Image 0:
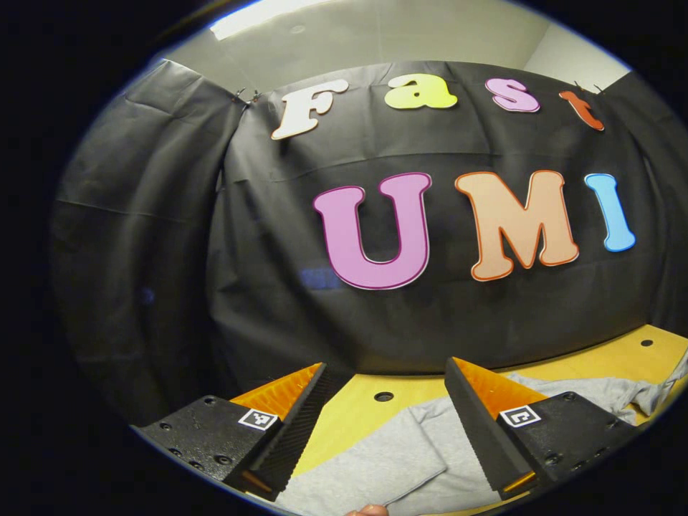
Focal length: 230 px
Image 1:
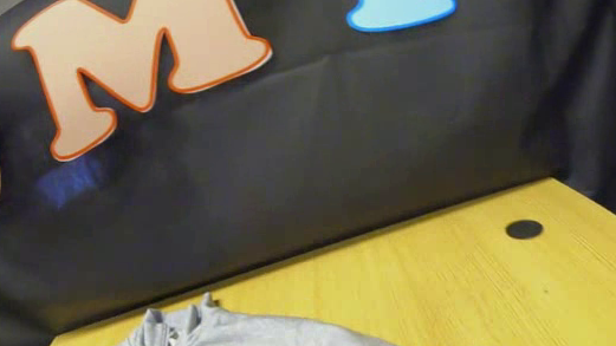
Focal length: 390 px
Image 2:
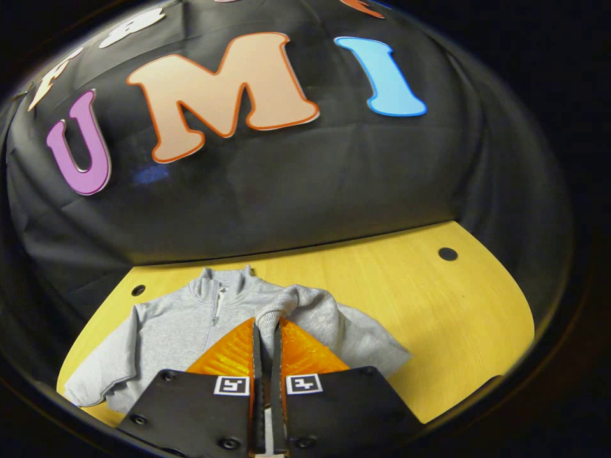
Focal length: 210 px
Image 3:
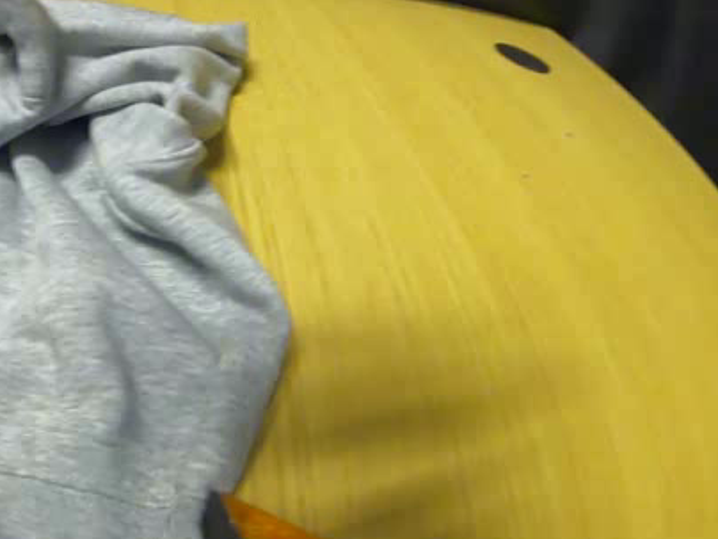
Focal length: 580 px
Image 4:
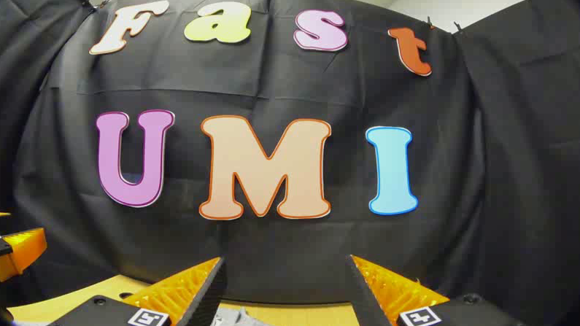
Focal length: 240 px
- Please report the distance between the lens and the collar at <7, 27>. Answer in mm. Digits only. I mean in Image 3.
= 167
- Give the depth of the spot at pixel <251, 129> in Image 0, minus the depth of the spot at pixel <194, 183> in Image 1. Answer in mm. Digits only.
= 161
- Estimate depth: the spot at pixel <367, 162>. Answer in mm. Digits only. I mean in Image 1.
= 582
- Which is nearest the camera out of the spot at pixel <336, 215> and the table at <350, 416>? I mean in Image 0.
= table at <350, 416>
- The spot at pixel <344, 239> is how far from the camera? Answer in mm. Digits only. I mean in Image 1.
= 635
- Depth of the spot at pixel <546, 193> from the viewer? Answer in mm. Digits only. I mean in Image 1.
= 561
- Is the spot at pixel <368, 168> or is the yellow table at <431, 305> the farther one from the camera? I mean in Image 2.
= spot at pixel <368, 168>
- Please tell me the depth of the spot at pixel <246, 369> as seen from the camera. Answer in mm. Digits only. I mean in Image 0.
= 635
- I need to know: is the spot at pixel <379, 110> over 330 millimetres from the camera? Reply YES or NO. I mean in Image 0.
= YES
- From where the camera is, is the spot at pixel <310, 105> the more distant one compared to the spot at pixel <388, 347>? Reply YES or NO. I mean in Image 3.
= YES
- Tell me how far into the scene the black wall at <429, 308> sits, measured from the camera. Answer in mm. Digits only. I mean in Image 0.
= 544
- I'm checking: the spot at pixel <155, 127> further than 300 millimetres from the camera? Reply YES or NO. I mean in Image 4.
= YES
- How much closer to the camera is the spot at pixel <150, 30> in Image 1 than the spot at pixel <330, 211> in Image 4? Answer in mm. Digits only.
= 140
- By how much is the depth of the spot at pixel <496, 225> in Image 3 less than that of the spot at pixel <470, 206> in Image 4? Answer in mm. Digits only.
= 374
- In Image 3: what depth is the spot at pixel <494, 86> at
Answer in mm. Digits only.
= 433
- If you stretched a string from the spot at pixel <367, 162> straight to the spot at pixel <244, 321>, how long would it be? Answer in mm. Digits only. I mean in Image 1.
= 320
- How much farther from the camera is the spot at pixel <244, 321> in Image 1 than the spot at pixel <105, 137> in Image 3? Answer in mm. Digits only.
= 250
